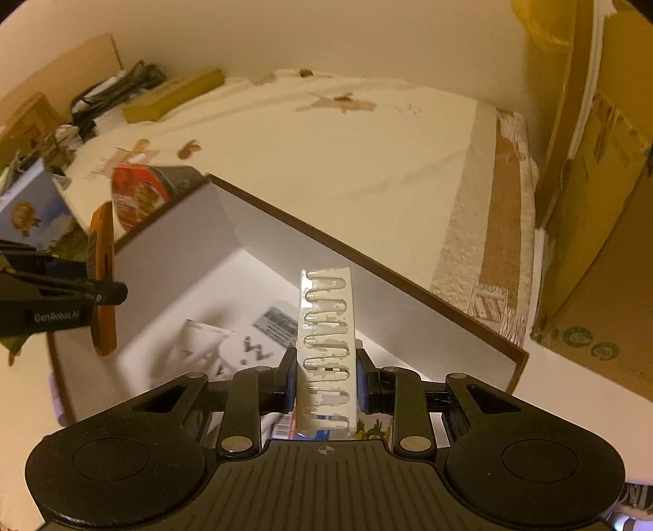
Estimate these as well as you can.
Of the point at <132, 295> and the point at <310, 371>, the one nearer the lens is the point at <310, 371>.
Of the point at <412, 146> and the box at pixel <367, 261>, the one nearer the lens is the box at pixel <367, 261>.
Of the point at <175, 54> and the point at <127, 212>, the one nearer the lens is the point at <127, 212>.
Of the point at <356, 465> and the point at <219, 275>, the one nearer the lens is the point at <356, 465>.
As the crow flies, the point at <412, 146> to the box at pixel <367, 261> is 40 centimetres.
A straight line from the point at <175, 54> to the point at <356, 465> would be 157 centimetres long.
